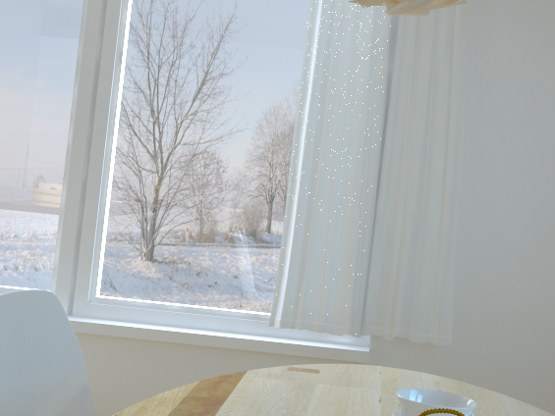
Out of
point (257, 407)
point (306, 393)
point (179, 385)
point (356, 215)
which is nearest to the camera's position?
point (257, 407)

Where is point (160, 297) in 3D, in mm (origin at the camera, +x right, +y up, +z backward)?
(-526, -405, -4059)

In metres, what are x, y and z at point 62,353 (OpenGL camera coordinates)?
(-0.58, -0.39, -2.47)

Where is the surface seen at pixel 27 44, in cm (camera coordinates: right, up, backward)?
(-115, 76, -411)

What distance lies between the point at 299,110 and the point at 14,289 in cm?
154

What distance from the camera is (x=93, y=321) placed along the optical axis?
13.1 feet

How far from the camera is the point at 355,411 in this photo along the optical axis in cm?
210

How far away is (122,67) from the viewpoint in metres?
4.05

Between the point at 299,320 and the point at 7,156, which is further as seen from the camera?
the point at 7,156

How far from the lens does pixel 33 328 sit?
2410mm

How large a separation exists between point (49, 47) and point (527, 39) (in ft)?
7.16

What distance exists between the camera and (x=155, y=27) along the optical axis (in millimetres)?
4029

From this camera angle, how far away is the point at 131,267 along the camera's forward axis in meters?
4.07

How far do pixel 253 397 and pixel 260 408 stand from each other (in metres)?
0.09

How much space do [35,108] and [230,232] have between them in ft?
3.51

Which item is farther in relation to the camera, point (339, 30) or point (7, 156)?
point (7, 156)

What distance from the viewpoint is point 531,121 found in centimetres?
374

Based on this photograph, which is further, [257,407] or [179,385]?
[179,385]

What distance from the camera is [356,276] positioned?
3.72 meters

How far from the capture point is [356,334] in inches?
147

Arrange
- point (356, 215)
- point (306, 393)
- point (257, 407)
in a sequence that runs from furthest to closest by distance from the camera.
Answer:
1. point (356, 215)
2. point (306, 393)
3. point (257, 407)

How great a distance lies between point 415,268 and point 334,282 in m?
0.35

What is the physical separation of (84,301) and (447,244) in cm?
165
